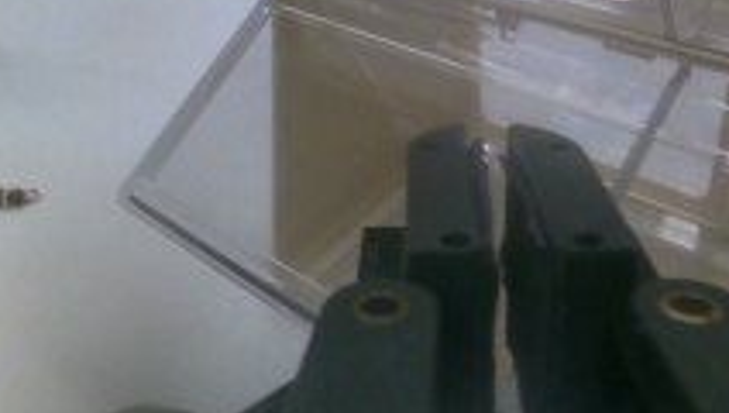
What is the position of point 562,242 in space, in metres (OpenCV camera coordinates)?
(0.021, 0.004, 0.076)

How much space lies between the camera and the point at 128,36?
489 millimetres

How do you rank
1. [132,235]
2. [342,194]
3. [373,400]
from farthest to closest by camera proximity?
1. [132,235]
2. [342,194]
3. [373,400]

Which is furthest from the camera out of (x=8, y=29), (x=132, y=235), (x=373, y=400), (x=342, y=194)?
(x=8, y=29)

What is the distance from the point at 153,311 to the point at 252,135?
9.2cm

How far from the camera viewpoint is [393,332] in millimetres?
67

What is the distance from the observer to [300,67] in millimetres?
247

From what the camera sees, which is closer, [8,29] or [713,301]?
[713,301]

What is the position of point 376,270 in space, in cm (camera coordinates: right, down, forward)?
(0.2, 0.8, 9.2)

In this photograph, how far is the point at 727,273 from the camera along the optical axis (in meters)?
0.27

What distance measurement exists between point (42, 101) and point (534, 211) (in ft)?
1.34

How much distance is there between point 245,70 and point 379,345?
18.5cm

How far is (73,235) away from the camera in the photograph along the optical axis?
0.34m

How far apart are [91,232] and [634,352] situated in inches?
12.10

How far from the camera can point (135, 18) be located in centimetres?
50.9

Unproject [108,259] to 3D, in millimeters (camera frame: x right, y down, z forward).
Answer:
(-106, 22, 325)

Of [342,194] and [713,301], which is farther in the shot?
[342,194]

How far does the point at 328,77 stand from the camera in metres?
0.26

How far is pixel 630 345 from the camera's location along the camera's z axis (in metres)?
0.07

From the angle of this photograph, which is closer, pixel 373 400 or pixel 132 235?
pixel 373 400

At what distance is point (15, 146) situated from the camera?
1.315 feet

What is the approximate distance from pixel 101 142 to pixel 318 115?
17.7 centimetres
